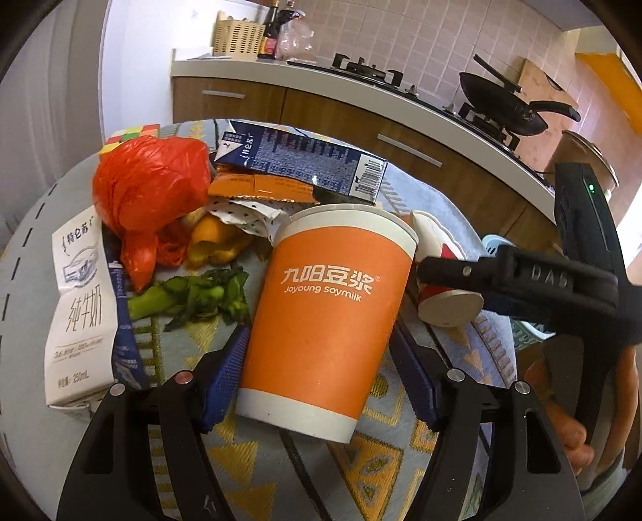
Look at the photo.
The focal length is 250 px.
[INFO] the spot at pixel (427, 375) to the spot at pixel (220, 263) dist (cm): 14.3
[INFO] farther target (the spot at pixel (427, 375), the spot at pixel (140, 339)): spot at pixel (140, 339)
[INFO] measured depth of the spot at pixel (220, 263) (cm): 16.1
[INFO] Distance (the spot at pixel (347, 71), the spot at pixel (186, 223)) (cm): 66.3
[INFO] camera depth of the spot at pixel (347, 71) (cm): 53.3
